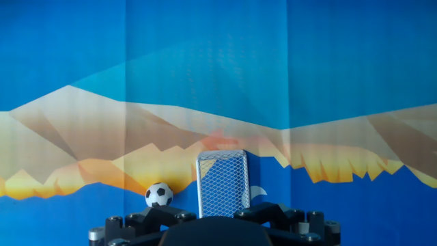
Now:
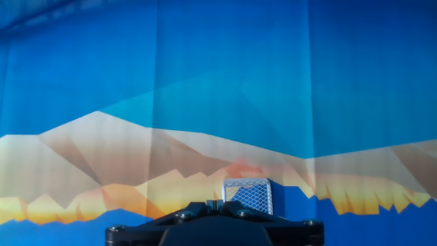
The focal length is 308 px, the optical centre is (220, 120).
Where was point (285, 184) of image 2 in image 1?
[260, 154]
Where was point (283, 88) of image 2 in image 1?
[259, 58]
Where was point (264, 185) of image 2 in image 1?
[239, 157]
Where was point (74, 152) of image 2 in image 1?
[47, 127]
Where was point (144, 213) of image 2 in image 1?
[122, 186]
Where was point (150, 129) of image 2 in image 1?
[124, 103]
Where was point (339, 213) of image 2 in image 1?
[314, 181]
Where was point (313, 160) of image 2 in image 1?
[288, 130]
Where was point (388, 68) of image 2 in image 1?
[367, 35]
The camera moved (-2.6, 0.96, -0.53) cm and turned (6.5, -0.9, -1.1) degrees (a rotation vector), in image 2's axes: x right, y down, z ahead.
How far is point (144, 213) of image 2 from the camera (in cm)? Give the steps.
Same point in image 1: (122, 186)
Lens distortion: small
With the camera's turn undone = (122, 186) rotated by (-6.5, 0.9, 1.1) degrees = (123, 221)
Disparity in x = 123 - 144 = -21 px
Pixels from centre = 123 - 220 = -97 px
Depth = (focal length × move right - pixels from centre × move ahead) / disparity = (308 × (-2.6) - (-97) × (-0.53)) / (-21) = (-800.8 - 51.41) / (-21) = -852.21 / (-21) = 40.6 cm
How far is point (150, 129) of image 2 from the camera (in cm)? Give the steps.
Same point in image 1: (124, 103)
Lens distortion: small
With the camera's turn undone = (124, 103) rotated by (-6.5, 0.9, 1.1) degrees = (129, 136)
Disparity in x = 129 - 150 = -21 px
Pixels from centre = 129 - 220 = -91 px
Depth = (focal length × move right - pixels from centre × move ahead) / disparity = (308 × (-2.6) - (-91) × (-0.53)) / (-21) = (-800.8 - 48.23) / (-21) = -849.03 / (-21) = 40.4 cm
